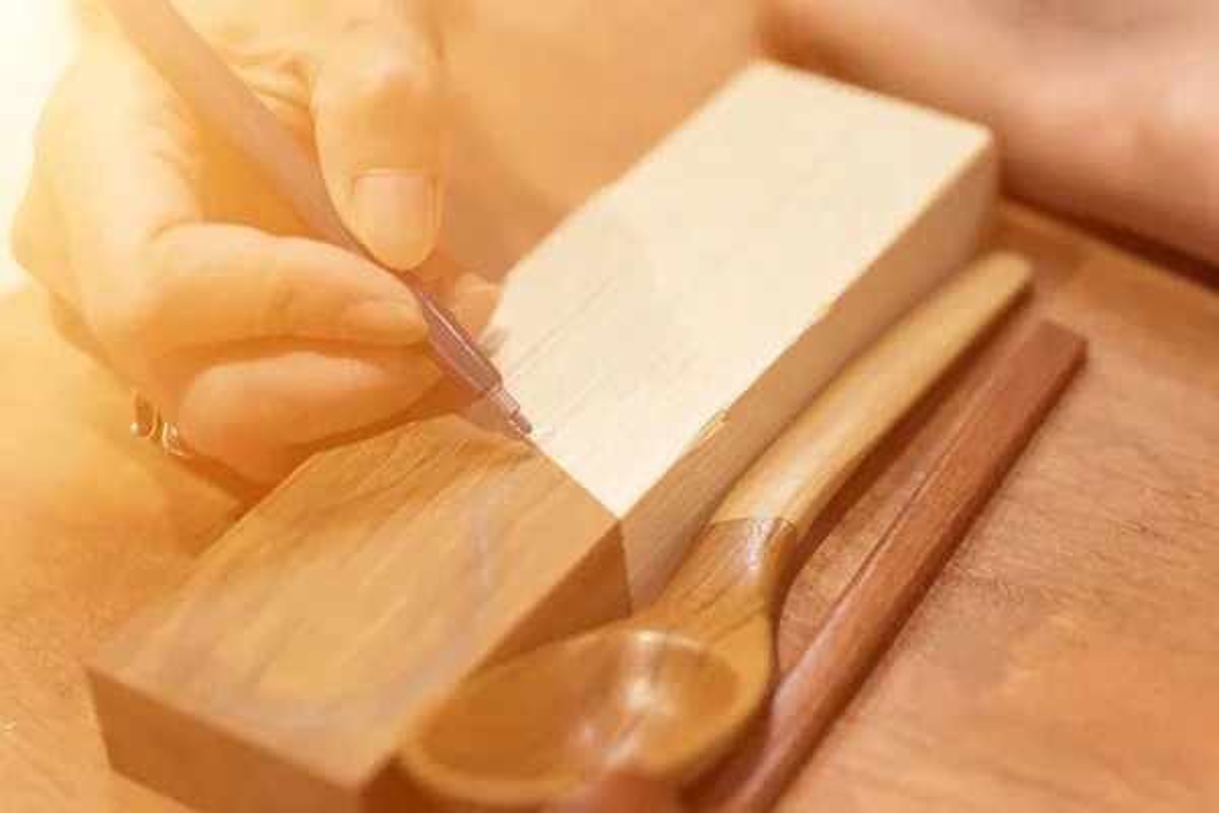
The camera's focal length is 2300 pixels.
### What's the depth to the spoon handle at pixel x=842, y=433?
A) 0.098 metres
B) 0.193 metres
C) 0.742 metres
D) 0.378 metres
D

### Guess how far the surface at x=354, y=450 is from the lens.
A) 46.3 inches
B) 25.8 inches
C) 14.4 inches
C

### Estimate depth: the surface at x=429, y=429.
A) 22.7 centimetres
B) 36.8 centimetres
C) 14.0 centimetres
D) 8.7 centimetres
B

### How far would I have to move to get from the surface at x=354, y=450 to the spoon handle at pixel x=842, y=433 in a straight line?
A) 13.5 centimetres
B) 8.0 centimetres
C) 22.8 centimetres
B

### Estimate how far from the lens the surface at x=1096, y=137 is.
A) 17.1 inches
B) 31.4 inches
A

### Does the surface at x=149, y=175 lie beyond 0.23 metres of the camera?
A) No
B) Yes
B

